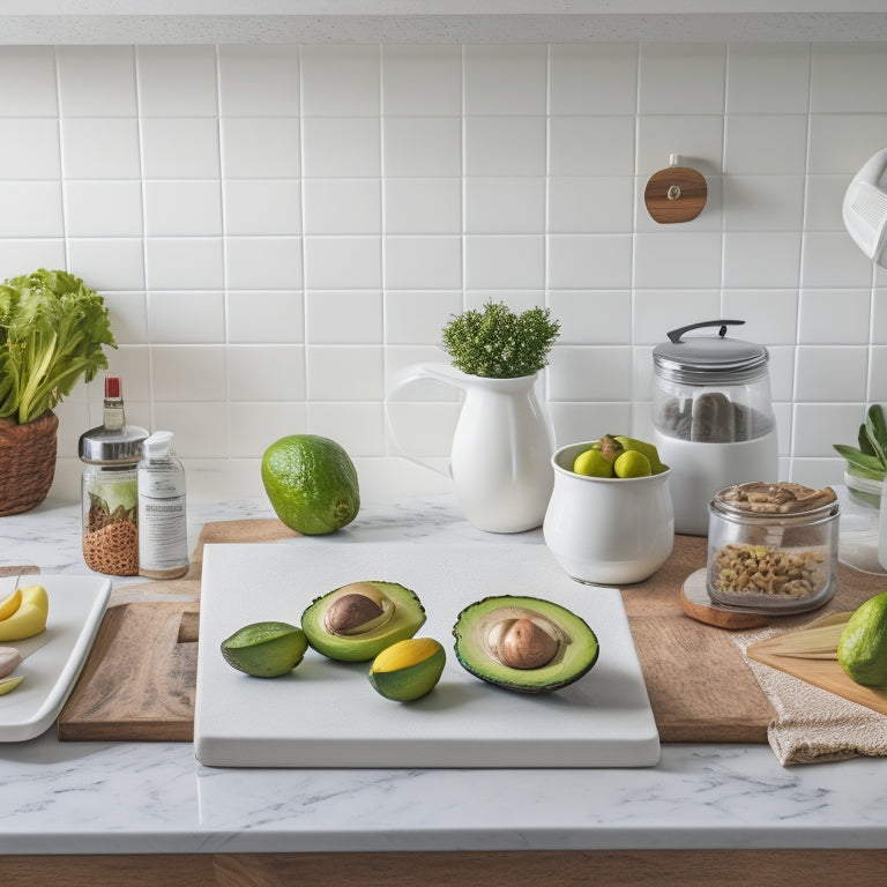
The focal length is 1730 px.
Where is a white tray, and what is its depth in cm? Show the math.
Position in the image: (423, 724)
Edges: (201, 648), (645, 693)
Size in the image = √((645 - 201)² + (693 - 648)²) = 446 px
True size ≈ 32.8 cm
Distance from the camera = focal length · true size / size in the image = 1730 · 32.8 / 446 = 127.2 cm
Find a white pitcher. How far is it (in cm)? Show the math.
Position in the image: (494, 448)
Edges: (448, 364), (533, 528)
Size in the image = √((533 - 448)² + (528 - 364)²) = 185 px
True size ≈ 17.3 cm
Distance from the camera = focal length · true size / size in the image = 1730 · 17.3 / 185 = 161.8 cm
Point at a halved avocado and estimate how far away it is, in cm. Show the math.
Position in the image: (523, 643)
Edges: (453, 632), (597, 654)
Size in the image = √((597 - 453)² + (654 - 632)²) = 146 px
True size ≈ 10.8 cm
Distance from the camera = focal length · true size / size in the image = 1730 · 10.8 / 146 = 128.0 cm
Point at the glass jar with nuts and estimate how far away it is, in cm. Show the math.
Position in the image: (773, 546)
Edges: (708, 563), (836, 530)
Size in the image = √((836 - 708)² + (563 - 530)²) = 132 px
True size ≈ 10.9 cm
Distance from the camera = focal length · true size / size in the image = 1730 · 10.9 / 132 = 142.9 cm
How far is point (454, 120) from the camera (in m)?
1.73
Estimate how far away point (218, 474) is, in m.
1.81
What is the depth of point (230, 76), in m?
1.72
